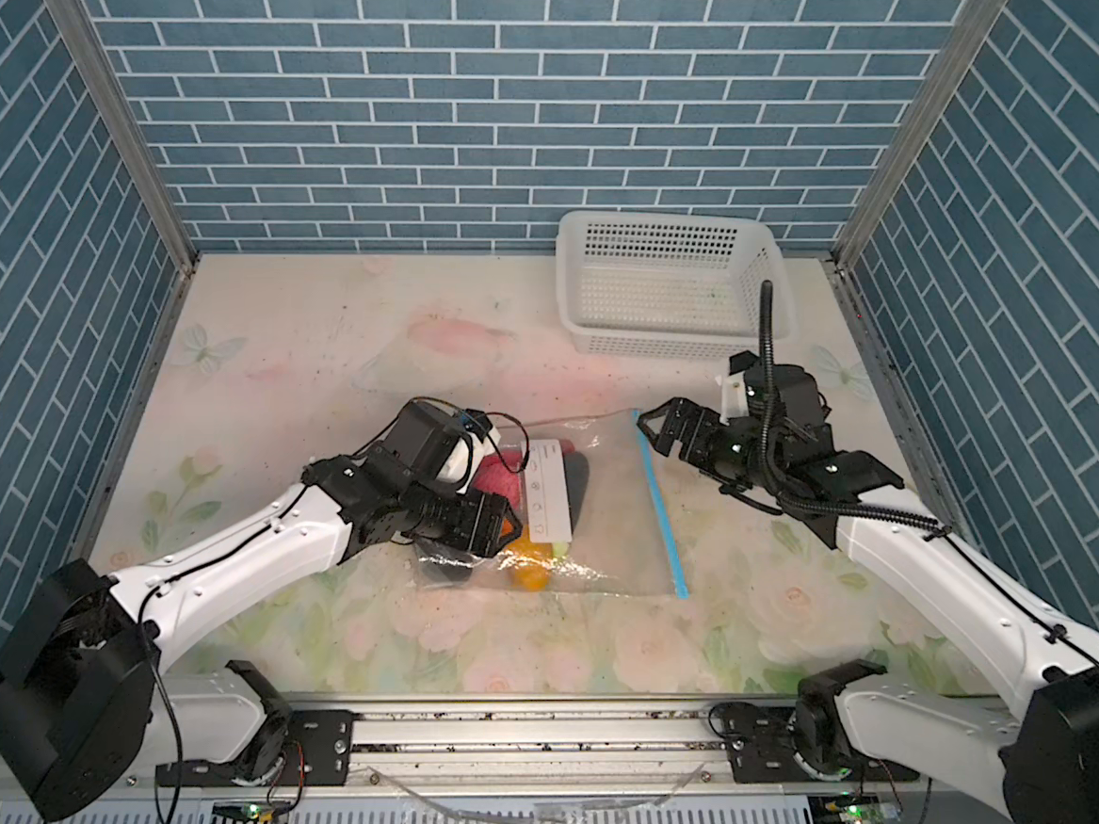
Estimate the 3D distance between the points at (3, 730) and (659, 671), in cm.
64.7
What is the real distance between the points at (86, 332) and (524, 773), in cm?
79.7
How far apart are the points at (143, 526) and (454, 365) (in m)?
0.479
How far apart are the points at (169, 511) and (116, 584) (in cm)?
52.4
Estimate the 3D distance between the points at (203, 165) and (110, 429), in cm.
43.8
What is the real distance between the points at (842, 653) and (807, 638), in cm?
4.1
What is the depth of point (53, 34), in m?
0.908
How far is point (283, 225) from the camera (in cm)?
122.6
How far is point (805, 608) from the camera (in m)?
0.859
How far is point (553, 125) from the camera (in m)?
1.072
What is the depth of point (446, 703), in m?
0.785
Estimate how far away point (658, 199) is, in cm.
118.3
